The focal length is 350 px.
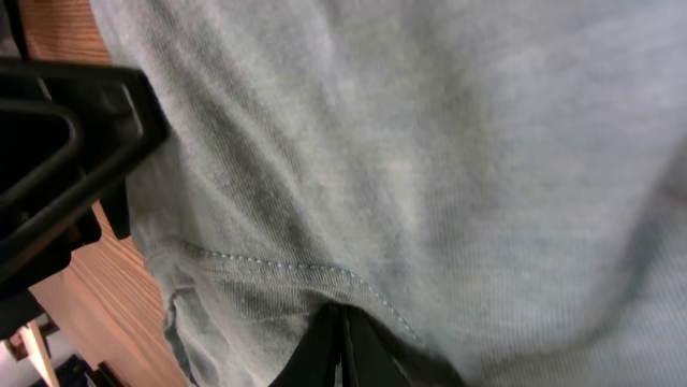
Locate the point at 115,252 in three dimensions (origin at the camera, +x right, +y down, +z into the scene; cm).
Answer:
(-17.9, 4.8, 27.5)

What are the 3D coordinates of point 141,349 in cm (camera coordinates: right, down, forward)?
(-17.8, 14.1, 30.9)

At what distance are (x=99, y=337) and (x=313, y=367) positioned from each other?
449 mm

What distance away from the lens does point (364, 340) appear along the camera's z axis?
0.069m

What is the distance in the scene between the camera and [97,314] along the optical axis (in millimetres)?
369

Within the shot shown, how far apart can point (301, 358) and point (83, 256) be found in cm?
36.9

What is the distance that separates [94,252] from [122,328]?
78mm

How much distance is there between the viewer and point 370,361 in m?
0.061

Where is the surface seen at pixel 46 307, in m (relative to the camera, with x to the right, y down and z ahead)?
(-0.464, 0.183, 0.545)

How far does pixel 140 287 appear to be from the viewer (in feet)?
0.863

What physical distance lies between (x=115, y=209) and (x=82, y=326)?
39.9 cm

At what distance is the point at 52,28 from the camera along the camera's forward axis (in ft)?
0.756

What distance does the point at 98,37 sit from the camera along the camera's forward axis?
194 millimetres

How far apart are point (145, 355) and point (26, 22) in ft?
0.917

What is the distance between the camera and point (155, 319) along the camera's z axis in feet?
0.865

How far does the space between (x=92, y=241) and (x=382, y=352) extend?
0.512ft

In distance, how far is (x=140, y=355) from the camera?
1.036ft

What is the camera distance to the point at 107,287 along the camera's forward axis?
1.041ft

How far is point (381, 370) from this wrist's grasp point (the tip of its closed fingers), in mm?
38
